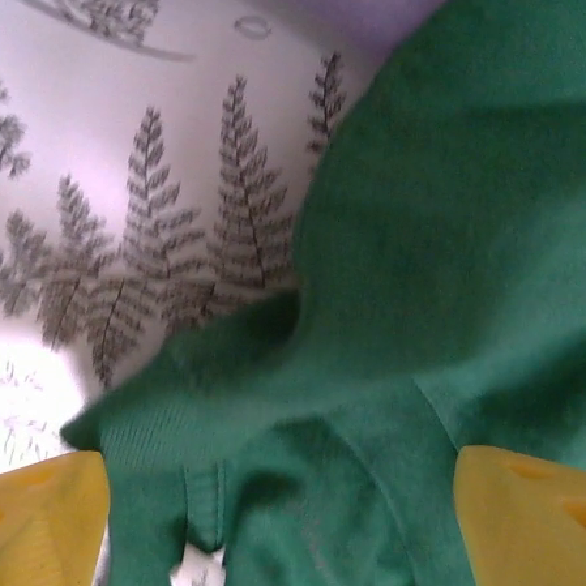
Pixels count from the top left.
I need the approach-axis distance from the fingertips to the dark green t-shirt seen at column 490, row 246. In mm, please. Use a full sentence.
The along-axis distance from the fingertips to the dark green t-shirt works out to 21 millimeters.

Which way should you move, and how far in each direction, so you point directly at the dark green t-shirt in mm? Use a full sentence.
Pointing the fingers straight at the dark green t-shirt calls for a shift of 39 millimeters right and 37 millimeters up.

In the end effector's frame, what displacement reaches the white label in mm? Use a full sentence.
Reaching the white label means the fingers travel 21 millimeters left, 57 millimeters down and 18 millimeters forward.

